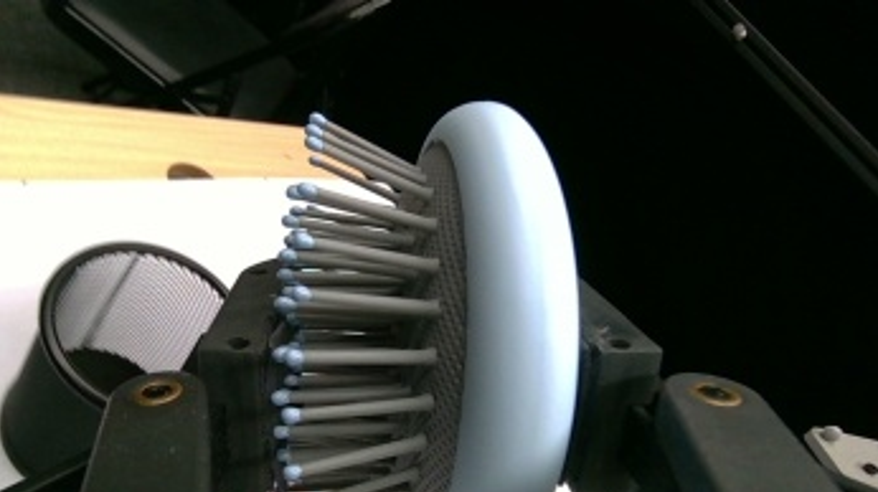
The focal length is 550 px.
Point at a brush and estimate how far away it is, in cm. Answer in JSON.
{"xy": [427, 333], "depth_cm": 9.0}
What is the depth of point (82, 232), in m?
0.354
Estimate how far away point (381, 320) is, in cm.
9.3
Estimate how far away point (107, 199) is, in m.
0.380
